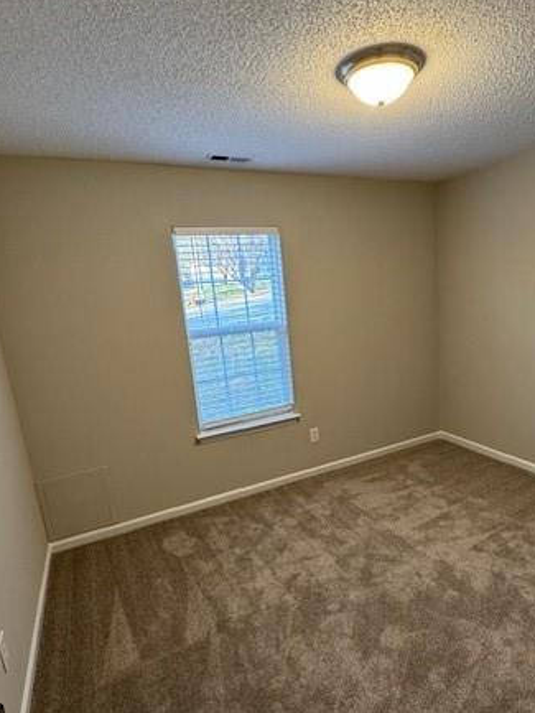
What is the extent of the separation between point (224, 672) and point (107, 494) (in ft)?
4.92

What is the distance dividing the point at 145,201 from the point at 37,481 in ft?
6.02

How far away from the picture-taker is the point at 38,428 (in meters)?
2.71

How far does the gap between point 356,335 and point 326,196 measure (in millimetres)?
1082

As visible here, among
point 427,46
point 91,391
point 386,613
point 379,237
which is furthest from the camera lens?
point 379,237

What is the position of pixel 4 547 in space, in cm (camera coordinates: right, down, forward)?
(-106, 78, 182)

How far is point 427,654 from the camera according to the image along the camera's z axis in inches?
64.4

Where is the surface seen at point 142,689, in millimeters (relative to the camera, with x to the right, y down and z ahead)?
(-491, 1329, 1684)

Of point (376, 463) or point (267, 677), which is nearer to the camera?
point (267, 677)

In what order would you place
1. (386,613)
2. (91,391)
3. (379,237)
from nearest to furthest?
1. (386,613)
2. (91,391)
3. (379,237)

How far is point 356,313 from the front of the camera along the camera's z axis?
351 cm

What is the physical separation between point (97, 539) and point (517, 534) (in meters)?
2.62

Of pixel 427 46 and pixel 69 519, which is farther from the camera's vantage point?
pixel 69 519

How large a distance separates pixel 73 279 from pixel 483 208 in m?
2.94

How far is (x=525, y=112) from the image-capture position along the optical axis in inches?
86.5

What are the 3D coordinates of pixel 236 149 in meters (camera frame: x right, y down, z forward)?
(-0.16, -1.18, 2.62)

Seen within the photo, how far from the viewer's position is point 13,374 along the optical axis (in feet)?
8.69

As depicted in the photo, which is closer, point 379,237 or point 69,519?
point 69,519

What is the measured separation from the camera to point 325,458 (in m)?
3.53

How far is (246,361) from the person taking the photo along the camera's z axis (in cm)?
320

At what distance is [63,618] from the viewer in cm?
217

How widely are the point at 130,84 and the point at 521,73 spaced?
5.14 ft

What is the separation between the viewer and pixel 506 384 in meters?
3.25
